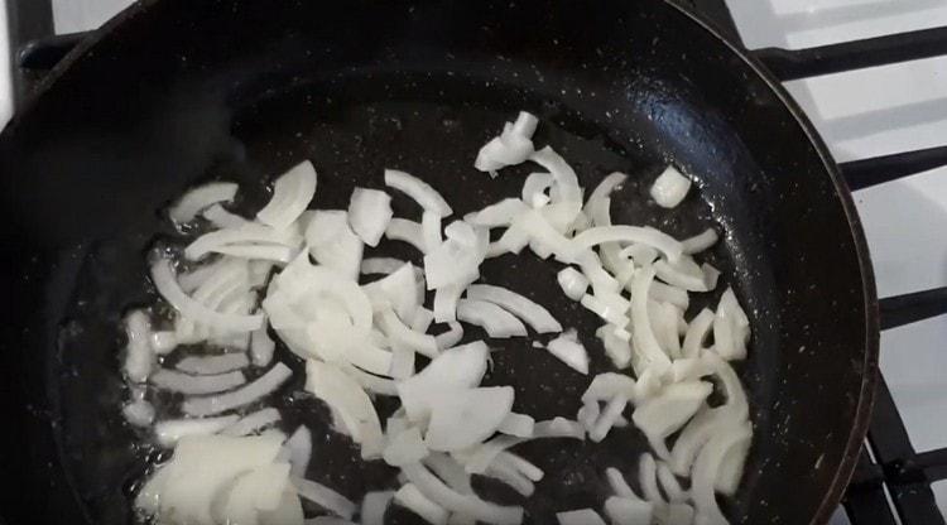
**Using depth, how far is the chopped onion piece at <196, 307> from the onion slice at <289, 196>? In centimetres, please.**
Close to 4.9 centimetres.

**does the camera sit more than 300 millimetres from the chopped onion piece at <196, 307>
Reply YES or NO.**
YES

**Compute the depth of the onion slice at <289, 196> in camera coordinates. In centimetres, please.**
Maybe 52.0 centimetres.

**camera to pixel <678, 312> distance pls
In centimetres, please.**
Approximately 51.5 centimetres.

